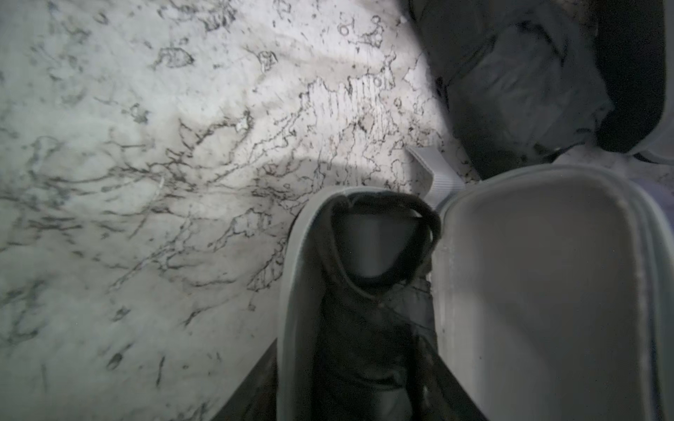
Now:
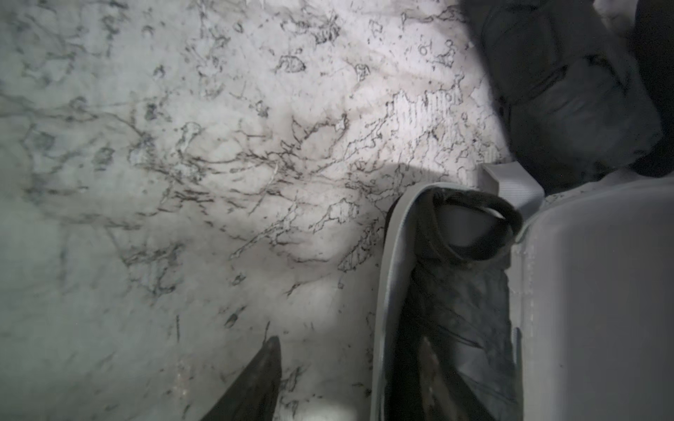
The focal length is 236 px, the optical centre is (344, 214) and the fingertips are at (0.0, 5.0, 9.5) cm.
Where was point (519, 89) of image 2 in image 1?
[450, 67]
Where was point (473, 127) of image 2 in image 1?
[409, 113]
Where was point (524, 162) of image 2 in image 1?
[468, 149]
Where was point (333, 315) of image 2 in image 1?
[244, 342]
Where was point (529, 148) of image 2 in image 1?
[466, 134]
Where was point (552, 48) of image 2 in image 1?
[477, 16]
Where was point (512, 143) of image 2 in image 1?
[455, 129]
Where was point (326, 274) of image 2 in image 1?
[232, 296]
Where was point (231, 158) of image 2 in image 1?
[102, 175]
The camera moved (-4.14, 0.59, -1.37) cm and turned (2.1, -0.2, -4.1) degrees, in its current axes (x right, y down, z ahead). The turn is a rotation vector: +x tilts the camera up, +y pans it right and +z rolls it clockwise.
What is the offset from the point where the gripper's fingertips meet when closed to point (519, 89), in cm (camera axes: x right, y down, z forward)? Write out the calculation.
Match in image 1: (450, 67)
Lens distortion: small
Without the rotation = (450, 67) rotated by (-2.1, 0.2, 4.1) degrees = (458, 86)
Parallax in x = 458 − 519 = -61 px
Pixels from centre = 458 − 344 = 114 px
Depth = (focal length × move right − pixels from centre × move ahead) / parallax = (236 × (-4.14) − 114 × (-1.37)) / (-61) = (-977.04 − (-156.18)) / (-61) = -820.86 / (-61) = 13.5 cm
Right of the camera ≈ 10.0 cm
Down from the camera ≈ -6.7 cm
Offset = (right, down, depth) − fingertips = (10.0, -6.7, 13.5) − (0.0, 5.0, 9.5) = (10.0, -11.7, 4.0) cm
Between the fingers? no
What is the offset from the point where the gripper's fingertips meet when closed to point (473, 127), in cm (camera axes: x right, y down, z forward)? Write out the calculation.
Match in image 1: (409, 113)
Lens distortion: small
Without the rotation = (409, 113) rotated by (-2.1, 0.2, 4.1) degrees = (416, 128)
Parallax in x = 416 − 473 = -57 px
Pixels from centre = 416 − 344 = 72 px
Depth = (focal length × move right − pixels from centre × move ahead) / parallax = (236 × (-4.14) − 72 × (-1.37)) / (-57) = (-977.04 − (-98.64)) / (-57) = -878.4 / (-57) = 15.4 cm
Right of the camera ≈ 8.4 cm
Down from the camera ≈ -5.4 cm
Offset = (right, down, depth) − fingertips = (8.4, -5.4, 15.4) − (0.0, 5.0, 9.5) = (8.4, -10.4, 5.9) cm
Between the fingers? no
